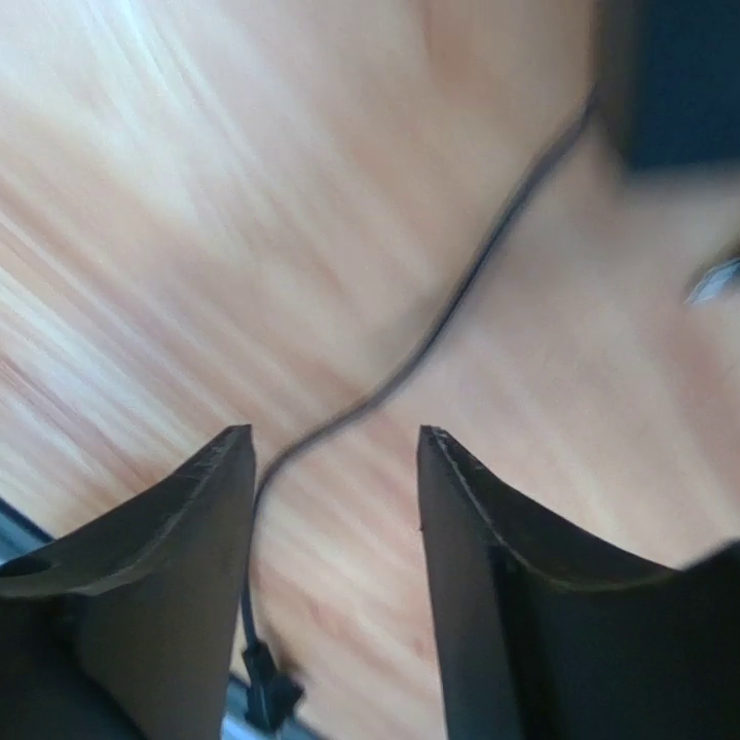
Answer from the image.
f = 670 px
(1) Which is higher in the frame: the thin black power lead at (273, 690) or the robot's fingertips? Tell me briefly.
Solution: In the frame, the robot's fingertips appear higher than the thin black power lead at (273, 690).
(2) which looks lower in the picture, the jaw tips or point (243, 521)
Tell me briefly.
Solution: Point (243, 521) is lower in the picture.
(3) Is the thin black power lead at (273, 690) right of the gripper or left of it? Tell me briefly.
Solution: The thin black power lead at (273, 690) is positioned to the gripper's left.
